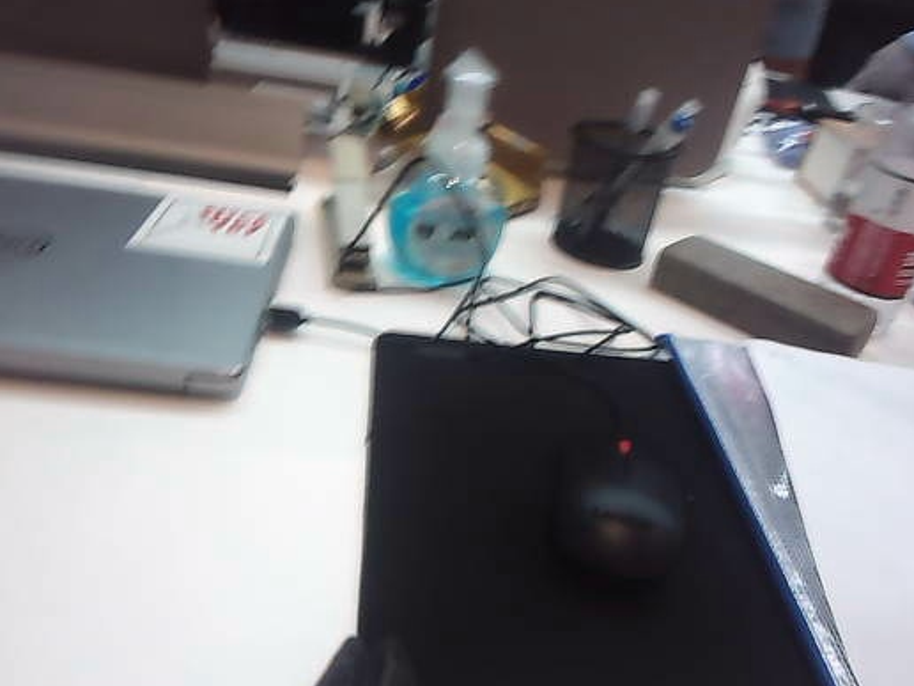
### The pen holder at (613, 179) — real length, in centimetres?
11.4 centimetres

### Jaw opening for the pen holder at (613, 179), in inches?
3.1 inches

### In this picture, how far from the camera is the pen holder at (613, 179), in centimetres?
66.1 centimetres

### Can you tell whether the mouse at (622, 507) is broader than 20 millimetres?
Yes

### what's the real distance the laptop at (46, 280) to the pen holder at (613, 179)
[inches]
16.8 inches

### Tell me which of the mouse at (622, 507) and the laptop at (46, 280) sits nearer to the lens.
The mouse

